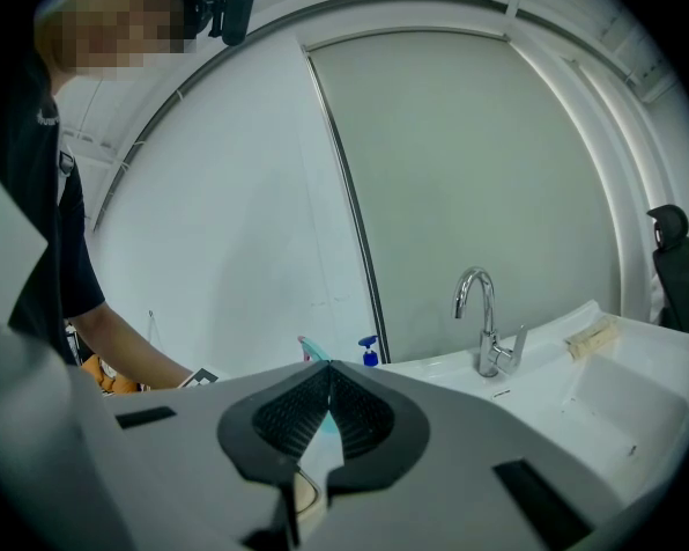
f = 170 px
The depth of pixel (445,206) is 56.1 cm.
Pixel (476,276) lies at a distance from pixel (393,352) of about 45.6 cm.
The direct distance between pixel (393,266) and pixel (324,162) works out to 40.6 cm.
Of pixel (293,280) and pixel (393,352), the one farther from the camera is pixel (393,352).
Given pixel (324,162) and pixel (393,266), the farther one from the lens is pixel (393,266).
From the viewpoint of this photo, pixel (280,274) is 48.6 cm away.
